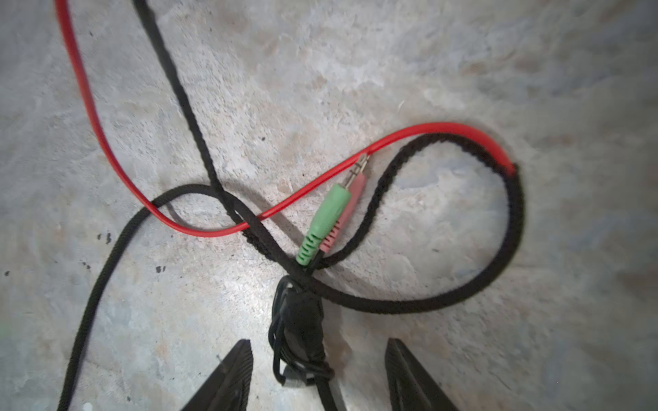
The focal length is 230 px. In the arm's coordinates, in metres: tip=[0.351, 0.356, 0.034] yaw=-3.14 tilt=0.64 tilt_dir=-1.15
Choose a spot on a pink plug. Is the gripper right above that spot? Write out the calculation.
Pink plug: pixel (355, 193)
Where the gripper would land: (315, 352)
Gap right in the picture ~ 0.018 m
Gap up in the picture ~ 0.062 m
Picture right, in the arm's axes = (cos(yaw), sin(yaw)) = (cos(-3.14), sin(-3.14)) = (-1.000, -0.002)
Picture up, in the arm's axes = (-sin(yaw), cos(yaw)) = (0.002, -1.000)
Move = gap right * picture right + gap up * picture up = 0.018 * (-1.000, -0.002) + 0.062 * (0.002, -1.000) = (-0.018, -0.062) m
New position = tip + move = (0.351, 0.356) + (-0.018, -0.062) = (0.333, 0.294) m
Length of the move = sqrt((-0.018)**2 + (-0.062)**2) = 0.065 m
Lined up (within 0.02 m)? 0.065 >= 0.02, so no
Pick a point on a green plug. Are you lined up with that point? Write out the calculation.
Green plug: pixel (326, 216)
Where the gripper would land: (315, 352)
Gap right in the picture ~ 0.007 m
Gap up in the picture ~ 0.051 m
Picture right, in the arm's axes = (cos(yaw), sin(yaw)) = (cos(-3.14), sin(-3.14)) = (-1.000, -0.002)
Picture up, in the arm's axes = (-sin(yaw), cos(yaw)) = (0.002, -1.000)
Move = gap right * picture right + gap up * picture up = 0.007 * (-1.000, -0.002) + 0.051 * (0.002, -1.000) = (-0.007, -0.051) m
New position = tip + move = (0.351, 0.356) + (-0.007, -0.051) = (0.344, 0.305) m
Length of the move = sqrt((-0.007)**2 + (-0.051)**2) = 0.051 m
Lined up (within 0.02 m)? 0.051 >= 0.02, so no
